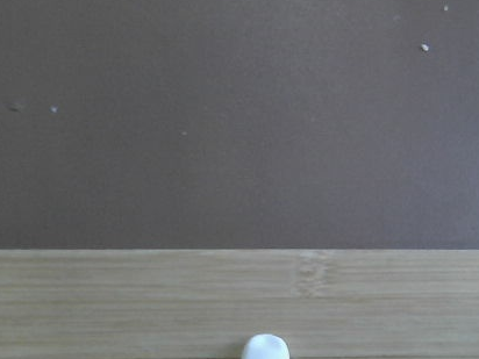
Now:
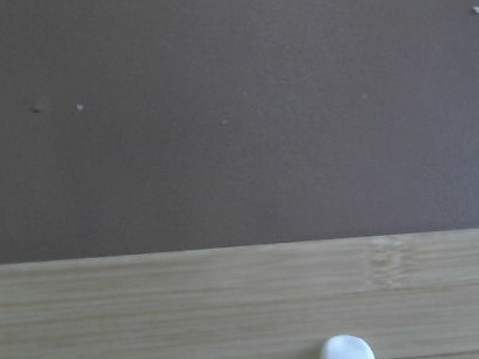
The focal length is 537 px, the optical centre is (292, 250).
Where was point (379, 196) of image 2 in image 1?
[316, 212]
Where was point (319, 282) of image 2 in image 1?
[250, 286]
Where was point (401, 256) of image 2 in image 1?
[325, 269]
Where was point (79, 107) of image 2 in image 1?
[53, 109]
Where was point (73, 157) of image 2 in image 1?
[45, 155]
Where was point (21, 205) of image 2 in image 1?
out of view
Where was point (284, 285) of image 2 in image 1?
[219, 286]
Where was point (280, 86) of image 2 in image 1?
[238, 104]
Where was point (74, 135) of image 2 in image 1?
[48, 134]
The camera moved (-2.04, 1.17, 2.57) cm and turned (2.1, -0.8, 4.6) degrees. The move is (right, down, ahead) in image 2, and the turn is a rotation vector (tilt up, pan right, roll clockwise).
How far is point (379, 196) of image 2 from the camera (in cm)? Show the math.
In image 1: (316, 212)
Lens distortion: small
Corrected for the turn = (316, 212) rotated by (-2.1, 0.8, -4.6) degrees = (321, 230)
Disparity in x = 321 - 379 = -58 px
Pixels from centre = 321 - 292 = 29 px
Depth = (focal length · move right - pixels from centre · move ahead) / disparity = (537 · (-2.04) - 29 · 2.57) / (-58) = (-1095.48 - 74.53) / (-58) = -1170.01 / (-58) = 20.2 cm
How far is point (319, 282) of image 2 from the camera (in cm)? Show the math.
In image 1: (250, 286)
Lens distortion: small
Corrected for the turn = (250, 286) rotated by (-2.1, 0.8, -4.6) degrees = (261, 309)
Disparity in x = 261 - 319 = -58 px
Pixels from centre = 261 - 292 = -31 px
Depth = (focal length · move right - pixels from centre · move ahead) / disparity = (537 · (-2.04) - (-31) · 2.57) / (-58) = (-1095.48 - (-79.67)) / (-58) = -1015.81 / (-58) = 17.5 cm
